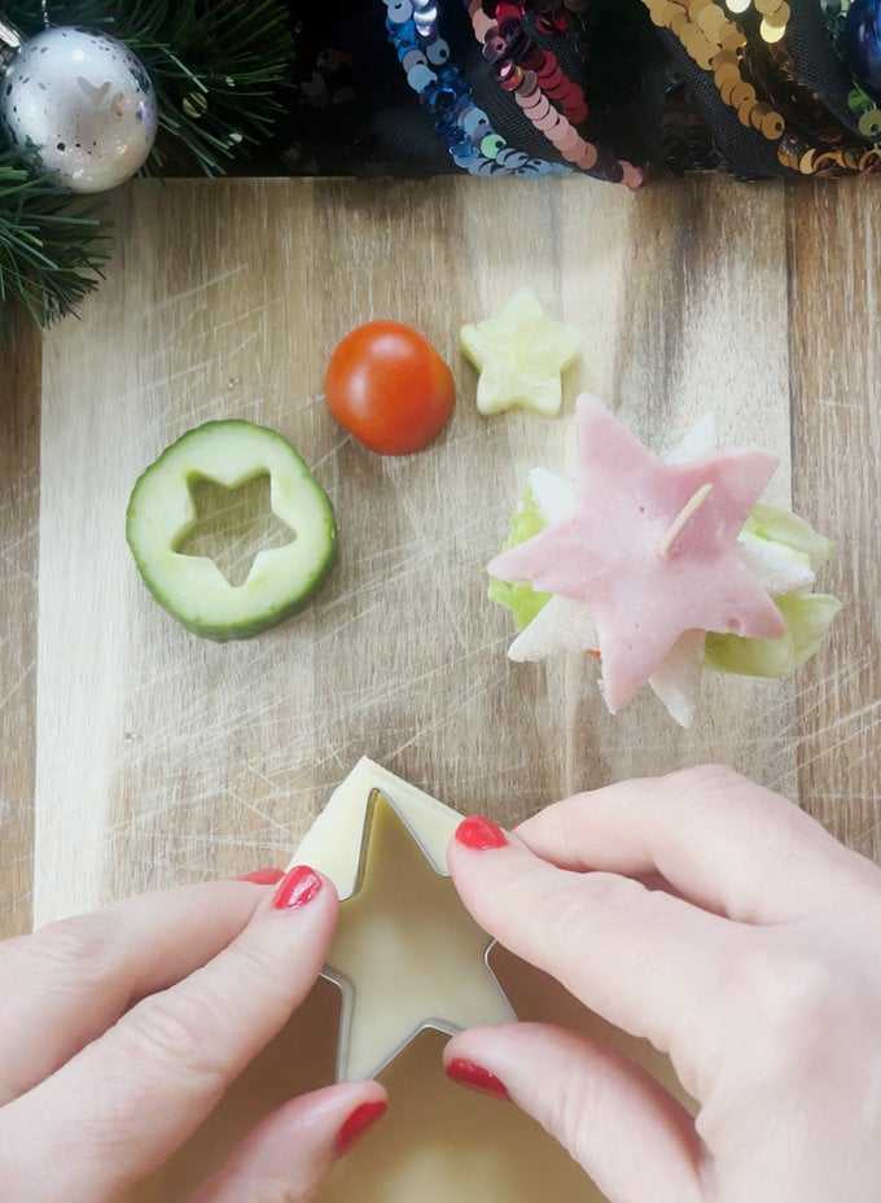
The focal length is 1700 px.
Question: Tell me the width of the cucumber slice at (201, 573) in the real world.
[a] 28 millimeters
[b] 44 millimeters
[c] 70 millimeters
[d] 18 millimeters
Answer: b

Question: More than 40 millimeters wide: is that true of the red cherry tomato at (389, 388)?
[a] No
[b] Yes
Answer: a

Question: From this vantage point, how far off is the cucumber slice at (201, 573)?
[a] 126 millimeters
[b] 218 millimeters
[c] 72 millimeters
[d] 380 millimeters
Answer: d

